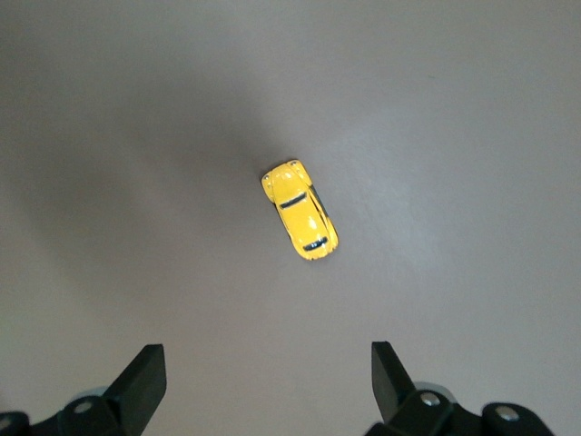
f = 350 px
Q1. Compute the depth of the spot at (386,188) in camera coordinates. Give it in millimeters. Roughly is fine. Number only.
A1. 368

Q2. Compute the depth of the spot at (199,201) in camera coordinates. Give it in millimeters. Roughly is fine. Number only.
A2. 382

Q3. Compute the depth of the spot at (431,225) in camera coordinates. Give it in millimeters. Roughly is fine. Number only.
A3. 371

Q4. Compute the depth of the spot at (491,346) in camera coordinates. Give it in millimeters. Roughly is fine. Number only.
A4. 389

